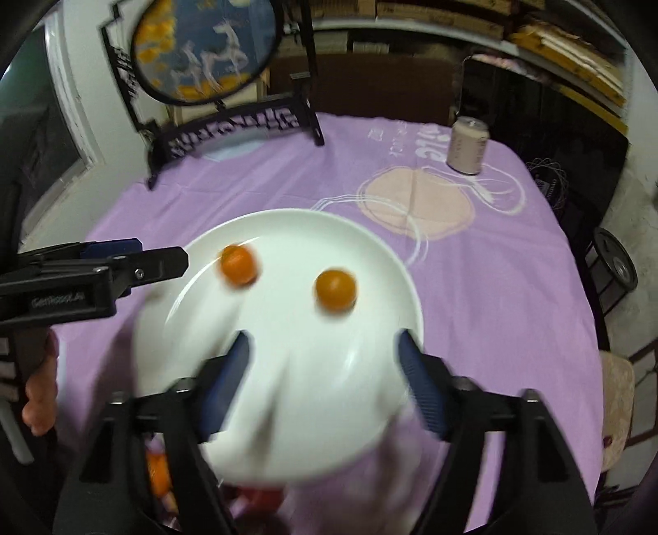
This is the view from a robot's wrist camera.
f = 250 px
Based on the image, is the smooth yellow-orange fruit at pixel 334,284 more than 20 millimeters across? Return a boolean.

true

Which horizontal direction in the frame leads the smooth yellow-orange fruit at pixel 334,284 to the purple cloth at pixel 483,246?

right

